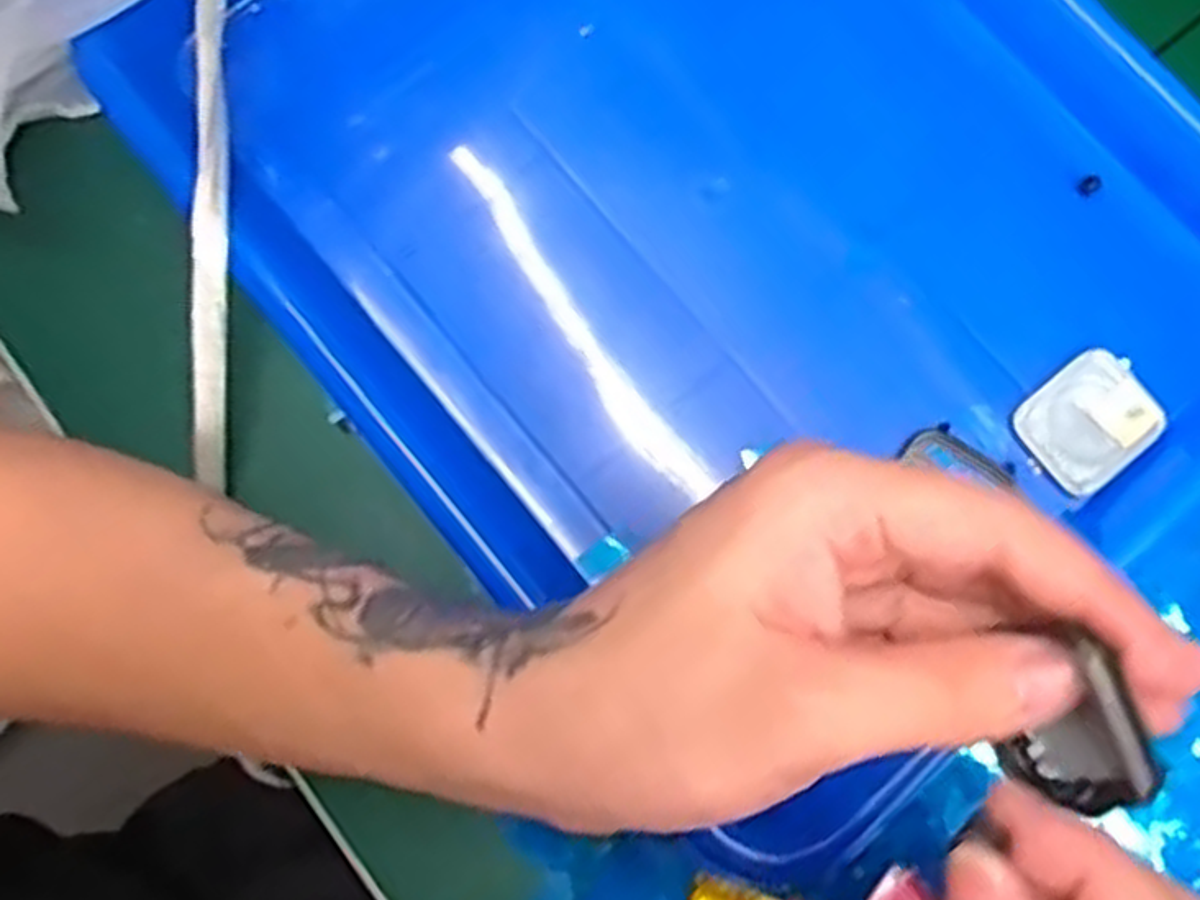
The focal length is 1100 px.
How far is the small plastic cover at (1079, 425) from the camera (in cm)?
33.0
